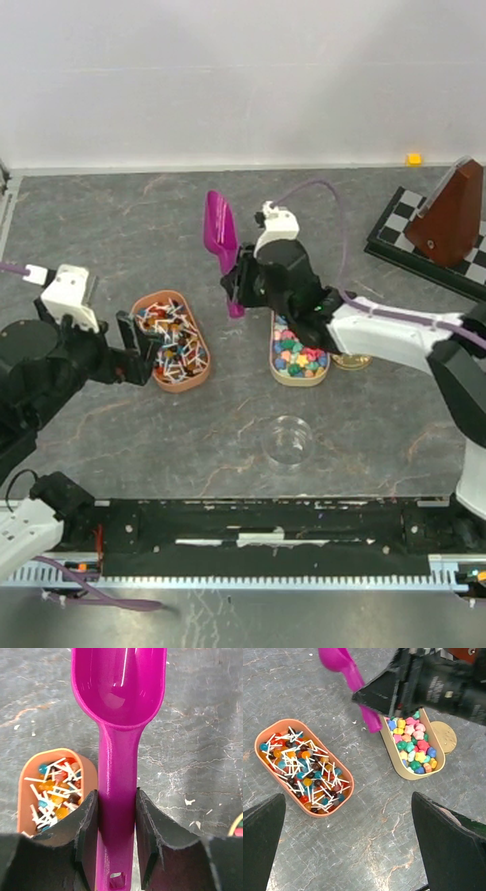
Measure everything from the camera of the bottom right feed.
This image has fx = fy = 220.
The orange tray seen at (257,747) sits 36.9 centimeters from the camera.
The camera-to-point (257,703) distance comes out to 43.2 centimeters.
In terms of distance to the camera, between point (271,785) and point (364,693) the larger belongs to point (271,785).
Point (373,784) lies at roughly 44.2 centimeters from the camera.
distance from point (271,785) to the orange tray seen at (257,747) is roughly 7.2 centimeters
